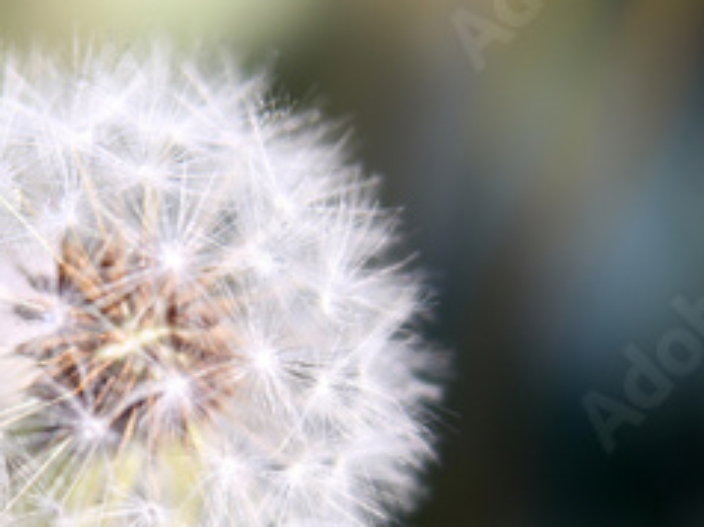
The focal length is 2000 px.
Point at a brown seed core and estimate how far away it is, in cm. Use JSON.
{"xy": [131, 344], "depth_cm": 13.9}
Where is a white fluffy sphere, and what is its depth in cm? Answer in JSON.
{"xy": [122, 359], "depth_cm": 13.8}
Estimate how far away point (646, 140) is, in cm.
20.1
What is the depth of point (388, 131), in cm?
20.0
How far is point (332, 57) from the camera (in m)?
0.197
